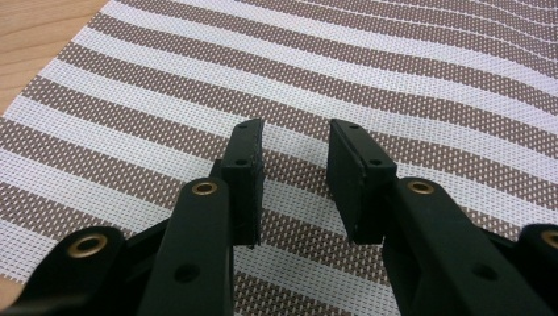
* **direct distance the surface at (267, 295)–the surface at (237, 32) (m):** 0.151
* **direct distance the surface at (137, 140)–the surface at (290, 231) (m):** 0.089
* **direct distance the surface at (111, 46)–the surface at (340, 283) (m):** 0.181
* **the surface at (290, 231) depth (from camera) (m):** 0.126
